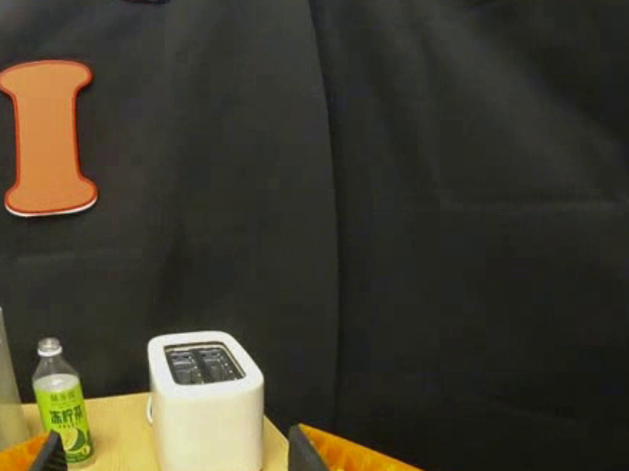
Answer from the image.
(1) What distance is the surface at x=490, y=138 from the camera at? Reply in plain English.
Solution: Roughly 73.3 cm from the viewpoint.
(2) What distance is the surface at x=493, y=269 from the camera at? Reply in plain English.
Solution: Roughly 74.7 cm from the viewpoint.
(3) What distance is the surface at x=320, y=138 from the camera at? Reply in plain English.
Solution: Roughly 95.2 cm from the viewpoint.
(4) What distance is the surface at x=122, y=371 from the camera at? Reply in plain English.
Solution: Roughly 78.9 cm from the viewpoint.
